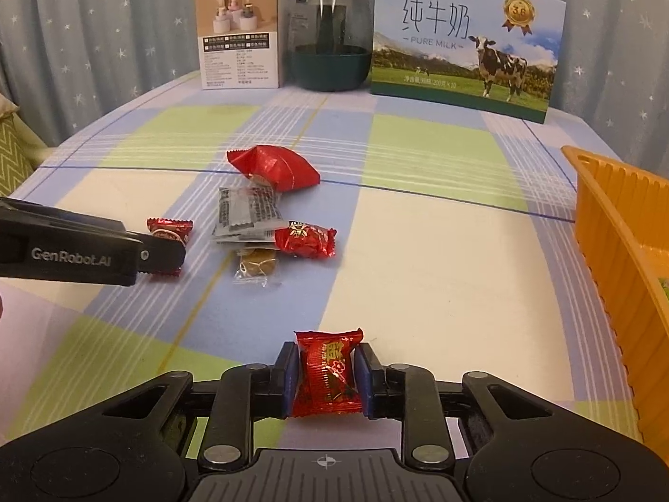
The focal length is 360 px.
Q: If held right in front of the wrist camera, which would block more of the view, the small box near [243, 17] or the red wrapper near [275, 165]?
1. the small box
2. the red wrapper
A: 1
Q: If you moved each item into the custom-cut foam slot meant for the other, which would drop in easily, the small box near [243, 17] or the red wrapper?
1. the small box
2. the red wrapper
A: 2
